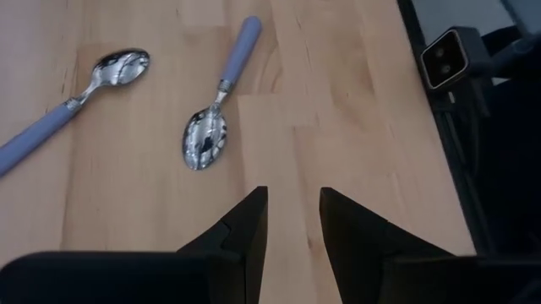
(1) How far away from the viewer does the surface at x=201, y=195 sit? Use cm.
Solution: Approximately 22.6 cm.
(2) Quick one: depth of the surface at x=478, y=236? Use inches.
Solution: I'd say 9.9 in.
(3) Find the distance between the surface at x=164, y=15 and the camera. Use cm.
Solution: Maybe 27.1 cm.
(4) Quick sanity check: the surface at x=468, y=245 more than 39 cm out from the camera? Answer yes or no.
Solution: no
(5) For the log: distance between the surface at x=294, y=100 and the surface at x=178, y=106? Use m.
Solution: Around 0.108 m, point to point.
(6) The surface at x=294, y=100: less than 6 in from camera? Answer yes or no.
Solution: no
